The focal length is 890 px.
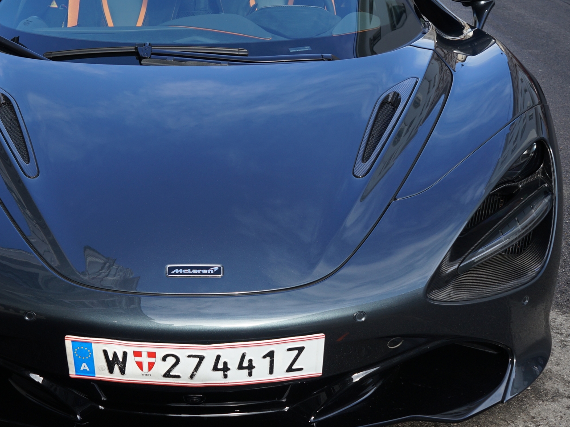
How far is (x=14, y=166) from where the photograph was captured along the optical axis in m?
2.16

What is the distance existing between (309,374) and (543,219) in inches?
29.6

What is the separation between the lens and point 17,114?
7.75 feet

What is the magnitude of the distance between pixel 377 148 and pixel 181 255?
64 centimetres

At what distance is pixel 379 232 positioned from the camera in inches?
80.2

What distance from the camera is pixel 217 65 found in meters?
2.66

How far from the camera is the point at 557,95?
582 centimetres

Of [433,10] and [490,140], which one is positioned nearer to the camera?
[490,140]

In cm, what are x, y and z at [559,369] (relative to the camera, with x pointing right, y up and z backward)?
(84, -48, -281)

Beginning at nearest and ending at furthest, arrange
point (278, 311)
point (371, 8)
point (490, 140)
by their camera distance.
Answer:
point (278, 311)
point (490, 140)
point (371, 8)

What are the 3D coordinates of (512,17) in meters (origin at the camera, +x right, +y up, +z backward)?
(2.07, 1.80, -8.22)

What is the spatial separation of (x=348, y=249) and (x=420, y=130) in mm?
521

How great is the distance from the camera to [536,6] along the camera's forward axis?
880 centimetres

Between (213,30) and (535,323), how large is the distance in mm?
1403

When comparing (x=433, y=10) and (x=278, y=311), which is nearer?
(x=278, y=311)

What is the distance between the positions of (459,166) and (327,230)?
16.3 inches

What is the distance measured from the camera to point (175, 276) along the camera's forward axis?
1893 mm

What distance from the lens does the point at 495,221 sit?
2148mm

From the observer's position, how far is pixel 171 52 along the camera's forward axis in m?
2.74

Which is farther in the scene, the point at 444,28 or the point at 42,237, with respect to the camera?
the point at 444,28

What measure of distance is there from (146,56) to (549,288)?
136cm

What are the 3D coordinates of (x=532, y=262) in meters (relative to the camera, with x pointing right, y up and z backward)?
(0.59, -0.12, -2.19)

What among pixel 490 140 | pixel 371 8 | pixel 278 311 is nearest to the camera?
pixel 278 311
